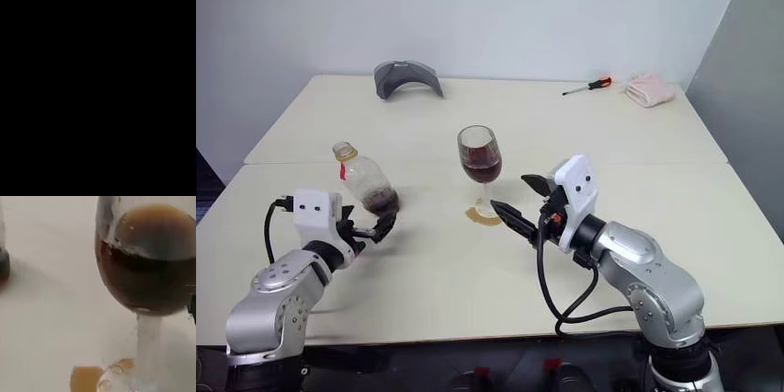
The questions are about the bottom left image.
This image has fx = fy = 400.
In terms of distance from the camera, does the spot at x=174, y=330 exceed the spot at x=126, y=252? yes
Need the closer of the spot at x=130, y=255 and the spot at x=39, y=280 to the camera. the spot at x=130, y=255
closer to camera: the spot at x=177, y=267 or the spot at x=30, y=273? the spot at x=177, y=267
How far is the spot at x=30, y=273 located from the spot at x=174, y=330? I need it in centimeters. around 15.2 cm
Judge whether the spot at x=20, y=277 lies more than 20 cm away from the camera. yes
